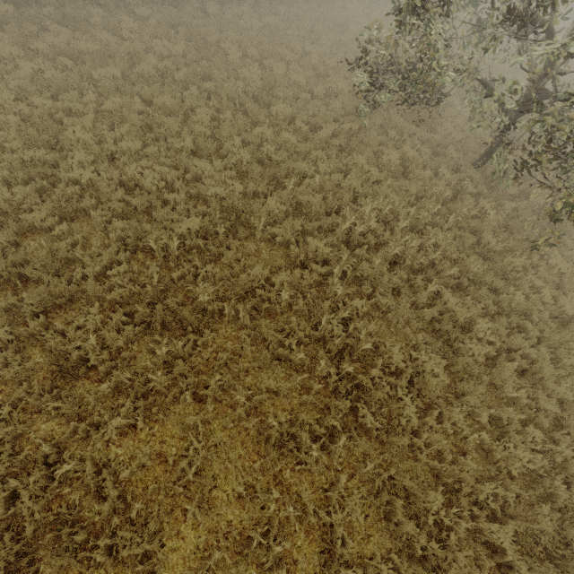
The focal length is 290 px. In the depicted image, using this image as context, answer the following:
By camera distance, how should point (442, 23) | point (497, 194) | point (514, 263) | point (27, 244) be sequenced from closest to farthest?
point (27, 244)
point (442, 23)
point (514, 263)
point (497, 194)

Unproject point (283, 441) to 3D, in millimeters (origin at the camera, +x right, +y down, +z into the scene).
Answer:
(-51, 2521, 4676)

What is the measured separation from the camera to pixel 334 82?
12430 mm

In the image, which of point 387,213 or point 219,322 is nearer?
point 219,322

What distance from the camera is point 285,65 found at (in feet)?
42.1

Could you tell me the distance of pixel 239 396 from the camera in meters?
4.78

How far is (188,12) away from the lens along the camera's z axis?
14367 millimetres

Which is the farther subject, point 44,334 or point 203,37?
point 203,37

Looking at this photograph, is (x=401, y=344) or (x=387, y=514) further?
(x=401, y=344)

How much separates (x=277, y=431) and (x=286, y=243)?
4.38 meters

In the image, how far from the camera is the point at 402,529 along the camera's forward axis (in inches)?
171

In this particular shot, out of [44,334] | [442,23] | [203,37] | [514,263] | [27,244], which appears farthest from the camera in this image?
[203,37]

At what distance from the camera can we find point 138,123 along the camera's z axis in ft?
27.5

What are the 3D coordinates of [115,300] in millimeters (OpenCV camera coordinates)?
(-3492, 264, 5836)

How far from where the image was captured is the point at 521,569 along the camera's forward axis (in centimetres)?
433

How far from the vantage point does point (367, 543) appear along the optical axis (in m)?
4.42

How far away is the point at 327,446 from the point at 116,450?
341cm

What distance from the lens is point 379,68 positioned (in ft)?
28.1

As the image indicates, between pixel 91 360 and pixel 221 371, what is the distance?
217 centimetres

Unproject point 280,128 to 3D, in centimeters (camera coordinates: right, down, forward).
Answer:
(-24, -561, 1016)

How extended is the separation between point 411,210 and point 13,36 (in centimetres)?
1412

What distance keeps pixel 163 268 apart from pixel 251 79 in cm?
959

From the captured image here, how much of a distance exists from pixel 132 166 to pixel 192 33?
31.5 feet
